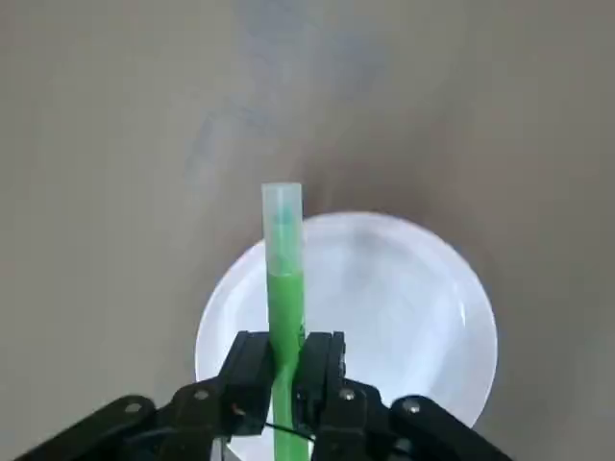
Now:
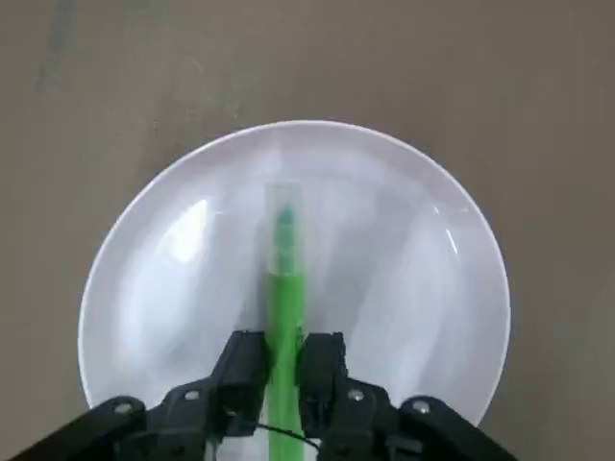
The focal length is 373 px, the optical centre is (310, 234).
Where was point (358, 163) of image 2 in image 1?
[395, 244]
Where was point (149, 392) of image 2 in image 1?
hidden
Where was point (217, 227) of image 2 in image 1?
hidden
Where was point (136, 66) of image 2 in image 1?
[250, 165]
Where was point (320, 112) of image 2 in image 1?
[371, 204]
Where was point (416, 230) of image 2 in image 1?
[432, 293]
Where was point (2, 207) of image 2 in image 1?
[154, 250]
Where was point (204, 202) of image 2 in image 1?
hidden
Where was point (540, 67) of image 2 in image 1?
[540, 181]
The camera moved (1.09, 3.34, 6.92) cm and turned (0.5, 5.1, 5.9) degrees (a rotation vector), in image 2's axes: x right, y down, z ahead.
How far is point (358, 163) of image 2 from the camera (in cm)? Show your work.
In image 1: (395, 244)
Lens distortion: small
Corrected for the turn = (395, 244) rotated by (-0.5, -5.1, -5.9) degrees = (361, 240)
Shift in y = 240 - 163 = 77 px
Pixels from centre = 240 - 234 = 6 px
Depth = (focal length * move down - pixels from centre * move ahead) / shift = (373 * 3.34 - 6 * 6.92) / 77 = (1245.82 - 41.52) / 77 = 1204.3 / 77 = 15.6 cm
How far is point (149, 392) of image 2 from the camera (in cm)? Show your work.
In image 1: hidden, so can't triangulate
Depth by eye ≈ 16.3 cm
